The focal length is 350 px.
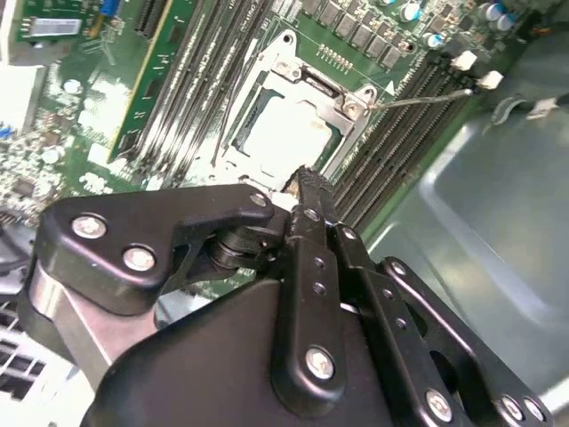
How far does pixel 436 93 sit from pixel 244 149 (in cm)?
11.9

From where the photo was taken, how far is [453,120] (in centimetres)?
21.7

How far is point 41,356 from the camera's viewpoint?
0.240m

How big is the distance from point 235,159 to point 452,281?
14.0cm

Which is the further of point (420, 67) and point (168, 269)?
point (420, 67)

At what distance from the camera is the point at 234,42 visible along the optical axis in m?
0.190

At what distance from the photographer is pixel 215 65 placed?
0.195 meters

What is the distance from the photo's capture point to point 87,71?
195 mm

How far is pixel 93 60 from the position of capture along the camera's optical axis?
0.193m

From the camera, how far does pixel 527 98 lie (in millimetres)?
185

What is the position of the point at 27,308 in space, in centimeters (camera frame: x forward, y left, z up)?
(7.5, 5.5, -2.1)

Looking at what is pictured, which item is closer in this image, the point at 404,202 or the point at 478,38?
the point at 478,38

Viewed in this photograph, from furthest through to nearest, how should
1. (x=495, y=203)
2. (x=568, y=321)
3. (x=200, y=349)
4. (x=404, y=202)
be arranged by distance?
1. (x=404, y=202)
2. (x=495, y=203)
3. (x=568, y=321)
4. (x=200, y=349)

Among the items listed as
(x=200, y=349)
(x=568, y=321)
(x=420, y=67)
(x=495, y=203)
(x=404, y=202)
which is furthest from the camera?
(x=404, y=202)

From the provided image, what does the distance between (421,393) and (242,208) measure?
0.064 metres

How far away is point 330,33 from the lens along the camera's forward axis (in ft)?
0.628

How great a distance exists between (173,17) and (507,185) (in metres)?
0.181

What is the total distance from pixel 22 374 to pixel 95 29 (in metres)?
0.217

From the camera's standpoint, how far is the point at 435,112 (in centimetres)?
21.4

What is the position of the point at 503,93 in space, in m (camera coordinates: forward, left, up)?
(0.201, -0.127, 0.068)

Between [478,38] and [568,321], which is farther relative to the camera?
[478,38]

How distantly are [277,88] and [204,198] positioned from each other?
12.2 cm

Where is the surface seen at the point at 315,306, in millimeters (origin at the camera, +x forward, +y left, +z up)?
(76, -7, -20)
